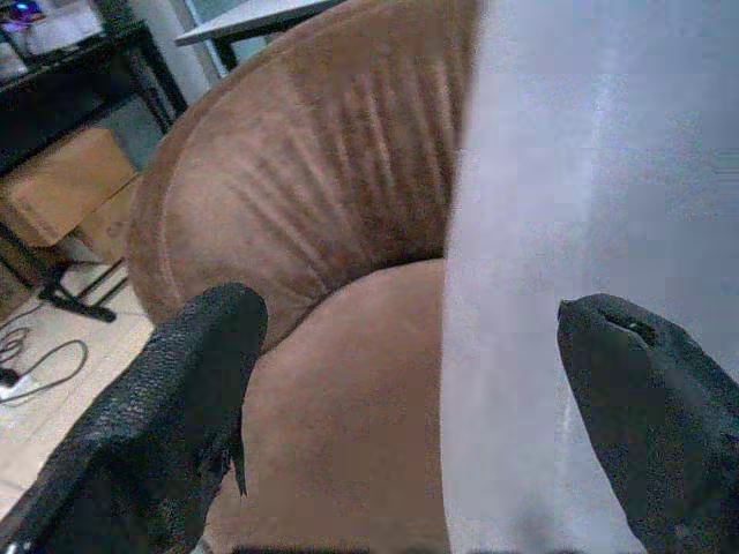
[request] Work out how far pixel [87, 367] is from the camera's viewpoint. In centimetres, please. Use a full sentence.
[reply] In camera coordinates, pixel [87, 367] has a depth of 140.7 cm.
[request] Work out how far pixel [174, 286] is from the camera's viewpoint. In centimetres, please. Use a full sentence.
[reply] In camera coordinates, pixel [174, 286] has a depth of 59.3 cm.
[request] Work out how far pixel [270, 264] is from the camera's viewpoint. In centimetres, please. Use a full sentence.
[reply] In camera coordinates, pixel [270, 264] has a depth of 66.3 cm.
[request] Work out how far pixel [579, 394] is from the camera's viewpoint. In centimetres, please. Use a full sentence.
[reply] In camera coordinates, pixel [579, 394] has a depth of 9.5 cm.
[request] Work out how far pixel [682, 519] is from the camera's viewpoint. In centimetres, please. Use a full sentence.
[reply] In camera coordinates, pixel [682, 519] has a depth of 6.5 cm.
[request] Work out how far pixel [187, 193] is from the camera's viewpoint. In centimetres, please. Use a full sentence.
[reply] In camera coordinates, pixel [187, 193] has a depth of 60.2 cm.
